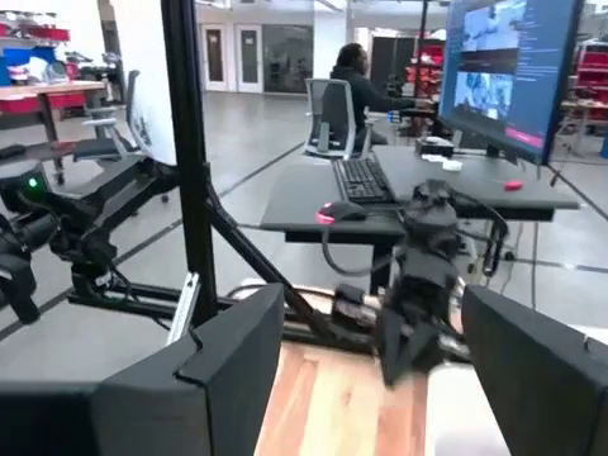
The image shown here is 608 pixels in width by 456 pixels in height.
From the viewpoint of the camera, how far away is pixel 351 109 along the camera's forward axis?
132.07 inches

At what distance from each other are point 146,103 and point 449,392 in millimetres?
4037

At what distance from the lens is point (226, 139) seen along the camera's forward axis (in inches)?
218.99

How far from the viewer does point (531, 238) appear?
3.143m

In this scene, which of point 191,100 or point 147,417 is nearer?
point 147,417

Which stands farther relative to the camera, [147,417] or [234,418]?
[234,418]

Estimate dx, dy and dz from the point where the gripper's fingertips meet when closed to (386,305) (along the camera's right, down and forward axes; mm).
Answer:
(75, 69, 349)

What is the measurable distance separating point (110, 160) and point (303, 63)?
3.107 metres

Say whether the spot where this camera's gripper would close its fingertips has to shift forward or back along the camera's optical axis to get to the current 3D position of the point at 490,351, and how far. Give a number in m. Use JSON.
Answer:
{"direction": "back", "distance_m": 0.021}

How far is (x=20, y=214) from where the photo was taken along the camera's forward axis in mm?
656

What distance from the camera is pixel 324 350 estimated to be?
2.259 feet

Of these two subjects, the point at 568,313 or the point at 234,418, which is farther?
the point at 568,313

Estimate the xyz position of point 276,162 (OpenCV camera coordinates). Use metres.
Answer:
(-0.321, -0.799, 5.096)

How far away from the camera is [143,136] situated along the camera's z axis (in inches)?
147.84

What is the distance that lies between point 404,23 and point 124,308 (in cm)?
528.3

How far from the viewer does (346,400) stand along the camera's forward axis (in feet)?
1.921

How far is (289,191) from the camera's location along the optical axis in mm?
1251

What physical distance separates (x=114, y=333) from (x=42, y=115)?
107.57 inches

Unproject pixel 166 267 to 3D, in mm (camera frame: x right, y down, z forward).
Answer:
(-892, 262, 2764)

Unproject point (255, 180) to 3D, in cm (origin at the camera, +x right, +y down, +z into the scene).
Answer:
(-51.1, -50.9, 447.1)

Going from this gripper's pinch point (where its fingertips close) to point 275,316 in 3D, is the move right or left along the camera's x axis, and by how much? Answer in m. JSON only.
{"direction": "left", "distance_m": 0.025}

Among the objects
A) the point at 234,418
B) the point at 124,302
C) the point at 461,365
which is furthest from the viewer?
the point at 124,302

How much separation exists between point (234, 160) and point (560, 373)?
17.233 ft

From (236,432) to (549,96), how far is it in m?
0.878

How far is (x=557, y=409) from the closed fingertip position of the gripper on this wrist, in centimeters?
5.1

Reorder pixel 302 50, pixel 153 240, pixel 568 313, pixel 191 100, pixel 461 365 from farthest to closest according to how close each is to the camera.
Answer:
pixel 302 50, pixel 153 240, pixel 568 313, pixel 191 100, pixel 461 365

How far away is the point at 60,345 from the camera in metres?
2.051
